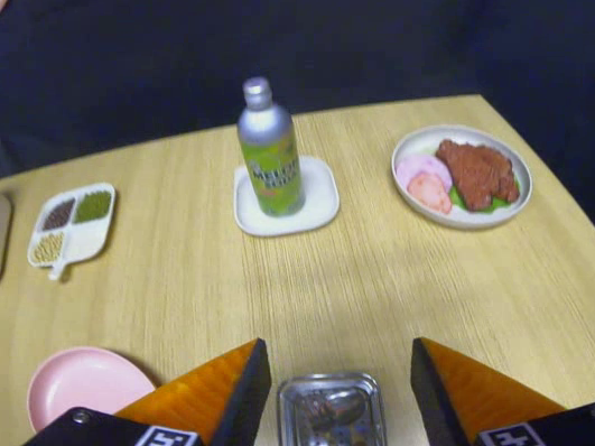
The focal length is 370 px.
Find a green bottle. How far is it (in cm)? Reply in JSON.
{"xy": [265, 126], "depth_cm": 36.2}
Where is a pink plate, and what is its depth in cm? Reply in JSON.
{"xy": [85, 378], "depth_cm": 28.5}
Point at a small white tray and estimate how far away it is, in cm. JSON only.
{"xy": [85, 234], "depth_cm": 43.5}
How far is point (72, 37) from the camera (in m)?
0.428
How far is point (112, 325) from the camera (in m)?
0.348
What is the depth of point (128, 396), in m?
0.279
